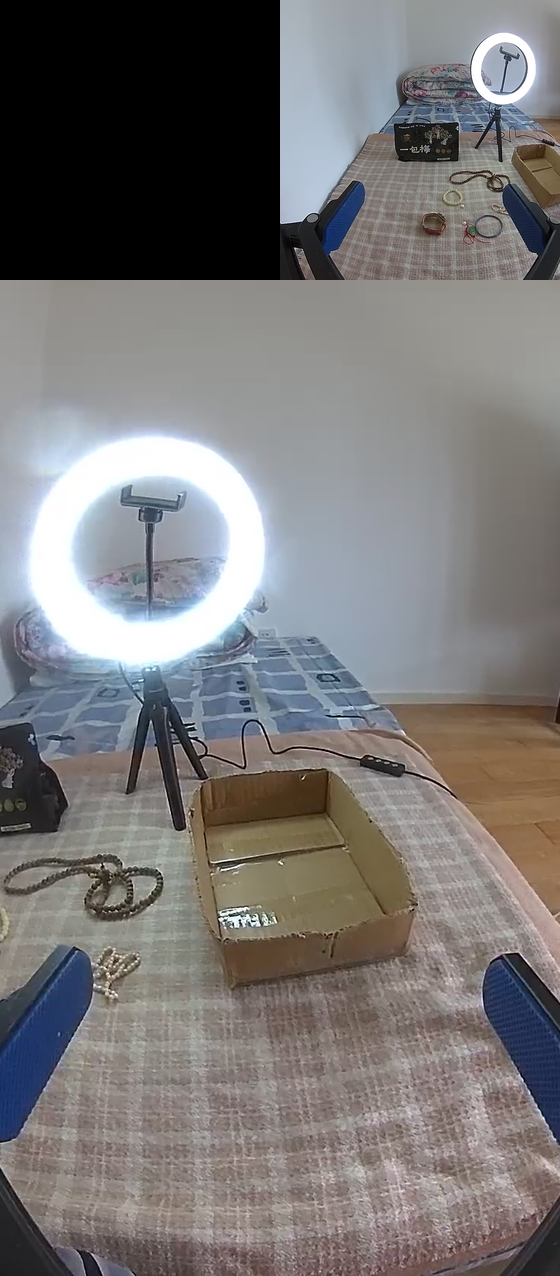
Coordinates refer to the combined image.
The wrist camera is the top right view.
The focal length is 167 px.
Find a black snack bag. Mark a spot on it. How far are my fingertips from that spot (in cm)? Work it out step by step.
Where the fingertips would meet: pixel (431, 179), depth ≈ 13.1 cm
Black snack bag: pixel (426, 141), depth ≈ 61.0 cm
Forward = object depth − fingertip depth = 61.0 − 13.1 = 47.9 cm
Right of the fingertips ≈ -1.7 cm
Down from the fingertips ≈ -1.5 cm
Straight-line distance = √(forward² + right² + down²) = √(47.9² + (-1.7)² + (-1.5)²) = 48.0 cm
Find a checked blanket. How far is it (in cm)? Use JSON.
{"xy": [383, 181], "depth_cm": 52.4}
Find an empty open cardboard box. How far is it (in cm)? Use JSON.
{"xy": [545, 175], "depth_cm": 48.3}
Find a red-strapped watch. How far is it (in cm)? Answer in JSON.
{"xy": [434, 223], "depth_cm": 38.0}
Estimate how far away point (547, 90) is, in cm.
172.2
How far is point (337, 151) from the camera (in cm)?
53.6
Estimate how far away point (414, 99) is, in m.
1.386
